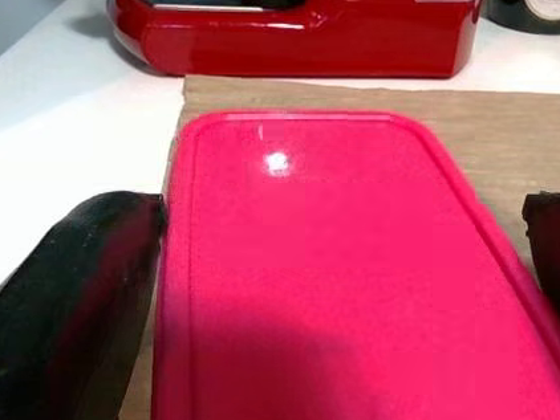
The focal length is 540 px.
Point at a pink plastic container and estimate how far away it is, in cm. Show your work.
Position in the image: (356, 327)
Endpoints: (158, 296), (542, 296)
Span in pixels = 542 − 158 = 384 px
Actual span ≈ 6.7 cm
Depth = focal length × actual span ÷ span in pixels = 540 × 6.7 ÷ 384 = 9.4 cm
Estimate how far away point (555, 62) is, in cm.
39.8
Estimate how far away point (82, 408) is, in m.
0.067
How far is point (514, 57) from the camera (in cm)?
40.5
